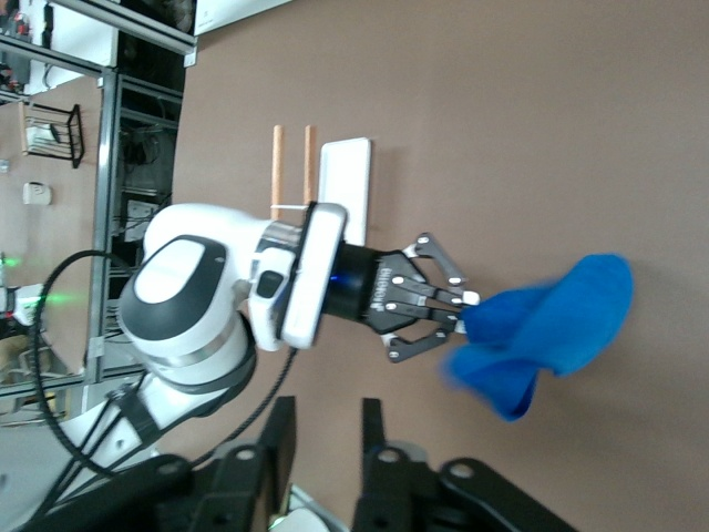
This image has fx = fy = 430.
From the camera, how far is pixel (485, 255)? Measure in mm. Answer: ~577 mm
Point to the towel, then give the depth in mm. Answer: (554, 333), 391 mm
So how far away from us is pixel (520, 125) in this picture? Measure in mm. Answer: ~546 mm
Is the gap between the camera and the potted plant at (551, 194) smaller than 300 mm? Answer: not in frame
